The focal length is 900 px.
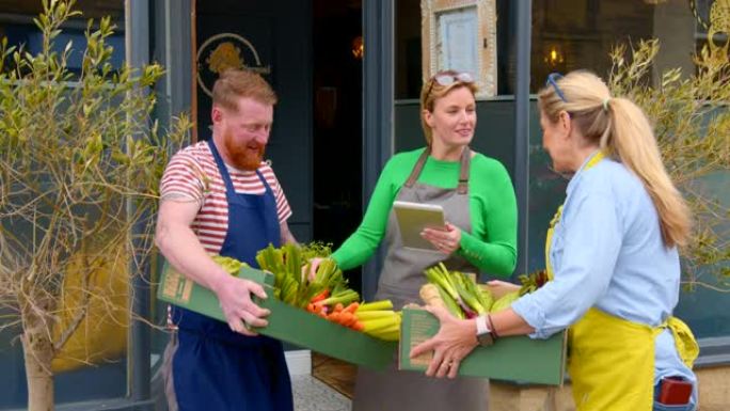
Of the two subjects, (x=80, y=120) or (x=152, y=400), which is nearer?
(x=80, y=120)

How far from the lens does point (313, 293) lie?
2695 millimetres

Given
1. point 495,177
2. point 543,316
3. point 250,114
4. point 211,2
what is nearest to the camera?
point 543,316

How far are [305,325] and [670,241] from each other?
1019 millimetres

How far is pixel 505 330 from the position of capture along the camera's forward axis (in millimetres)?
2322

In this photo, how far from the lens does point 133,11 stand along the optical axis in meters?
4.35

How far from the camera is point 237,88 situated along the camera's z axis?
2.72m

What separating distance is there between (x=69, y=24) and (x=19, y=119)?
1.62 meters

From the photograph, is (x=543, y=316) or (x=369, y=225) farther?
(x=369, y=225)

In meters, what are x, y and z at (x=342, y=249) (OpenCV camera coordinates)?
(-0.09, 0.16, 3.34)

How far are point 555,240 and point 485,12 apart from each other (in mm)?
2763

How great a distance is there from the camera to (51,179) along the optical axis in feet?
10.1

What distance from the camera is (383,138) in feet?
16.9

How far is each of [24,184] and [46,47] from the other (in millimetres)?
478

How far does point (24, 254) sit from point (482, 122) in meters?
2.63

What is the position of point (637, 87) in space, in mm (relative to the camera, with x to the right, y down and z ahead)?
(1421, -617, 4691)

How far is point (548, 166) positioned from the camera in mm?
5035

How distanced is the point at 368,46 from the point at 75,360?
7.72 feet

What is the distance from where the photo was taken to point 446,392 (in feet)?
10.4

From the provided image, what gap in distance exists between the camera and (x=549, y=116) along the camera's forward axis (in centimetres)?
240

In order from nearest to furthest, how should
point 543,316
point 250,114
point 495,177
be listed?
1. point 543,316
2. point 250,114
3. point 495,177

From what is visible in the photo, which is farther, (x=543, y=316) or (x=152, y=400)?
(x=152, y=400)

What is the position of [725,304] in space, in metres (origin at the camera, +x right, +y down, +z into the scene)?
(2.29, 0.63, 5.73)
